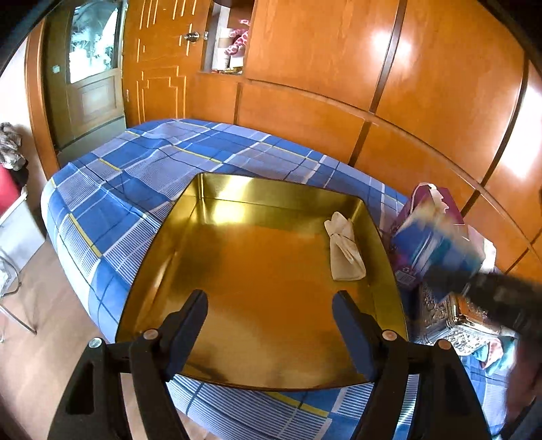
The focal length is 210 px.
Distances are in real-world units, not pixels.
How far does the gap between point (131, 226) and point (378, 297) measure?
0.360 meters

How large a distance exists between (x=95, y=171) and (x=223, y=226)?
14.83 inches

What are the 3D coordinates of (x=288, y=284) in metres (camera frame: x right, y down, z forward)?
(0.023, 0.059, 0.250)

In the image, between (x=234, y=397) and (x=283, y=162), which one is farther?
(x=283, y=162)

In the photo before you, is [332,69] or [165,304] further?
[332,69]

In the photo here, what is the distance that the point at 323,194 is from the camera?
12.71 inches

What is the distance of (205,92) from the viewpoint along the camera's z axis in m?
0.565

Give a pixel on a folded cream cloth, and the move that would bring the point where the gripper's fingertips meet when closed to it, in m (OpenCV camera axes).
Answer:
(346,250), offset (0.099, -0.016, 0.126)

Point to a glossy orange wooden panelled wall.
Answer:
(423, 85)

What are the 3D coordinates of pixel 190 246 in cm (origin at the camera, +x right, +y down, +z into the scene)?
(-10.6, 1.4, 26.5)

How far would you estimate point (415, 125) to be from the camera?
365 millimetres

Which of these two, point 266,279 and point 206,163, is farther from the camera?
point 206,163

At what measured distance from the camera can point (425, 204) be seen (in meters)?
0.211

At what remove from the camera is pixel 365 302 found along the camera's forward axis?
241 millimetres

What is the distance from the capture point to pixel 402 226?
246 millimetres

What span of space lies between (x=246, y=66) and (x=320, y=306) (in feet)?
2.074

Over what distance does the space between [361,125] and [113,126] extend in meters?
3.313

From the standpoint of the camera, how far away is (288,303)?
0.232 m

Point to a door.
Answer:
[159,58]

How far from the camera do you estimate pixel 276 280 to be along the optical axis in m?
0.252
